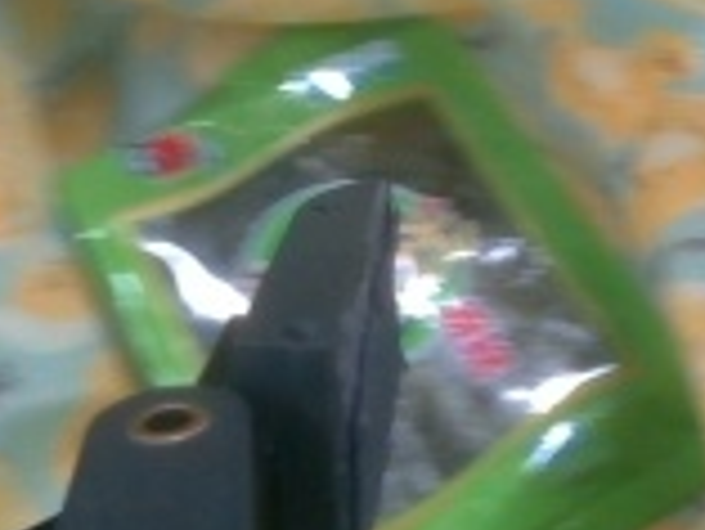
> ok so the spot at column 419, row 298 and the spot at column 316, row 523, which one is further away from the camera in this shot
Reply in plain English.
I'd go with the spot at column 419, row 298.
> Where along the depth axis is the spot at column 136, row 2, counting from the camera? Measure in cm. Reply in plain English.
24.9 centimetres from the camera.
> Tell me the distance from the camera to the spot at column 334, row 110. Measure in cm. Reply in plain English.
Somewhere near 25.3 centimetres.
> What's the as-the-crow-flies distance from the spot at column 527, row 235 to the spot at column 356, row 141? Measure in cm. Reply in plain English.
About 5.0 centimetres, straight-line.
> How far is the spot at column 276, row 110 from where the picture was taken? Measure in cm. Reply in plain English.
The depth is 25.4 centimetres.
> Next, the distance between the spot at column 276, row 110 and the spot at column 316, row 523. Measure in cm. Reply in plain English.
About 18.8 centimetres, straight-line.
> How far is the spot at column 356, row 141 from me, looking through this camera? Measure in cm. Reply in plain English.
Looks like 24.8 centimetres.
